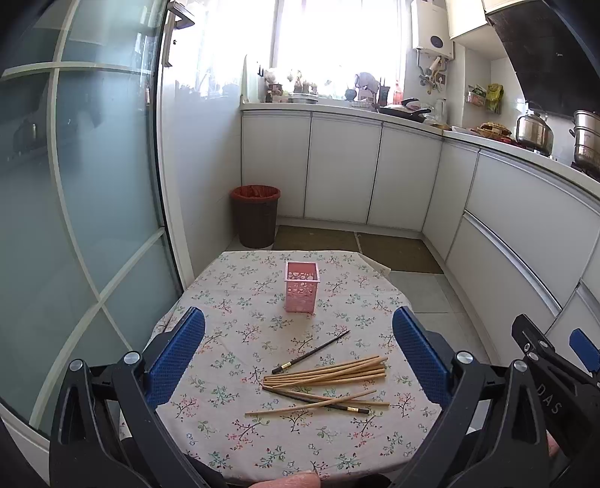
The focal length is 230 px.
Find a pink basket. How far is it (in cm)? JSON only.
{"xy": [307, 283], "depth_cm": 50.0}
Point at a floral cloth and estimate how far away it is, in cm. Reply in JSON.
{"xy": [251, 336], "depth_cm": 47.0}
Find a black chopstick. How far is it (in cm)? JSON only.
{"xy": [284, 366], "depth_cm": 40.8}
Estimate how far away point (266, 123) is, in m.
1.169
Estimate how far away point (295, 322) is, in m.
0.516
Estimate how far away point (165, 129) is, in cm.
40.4
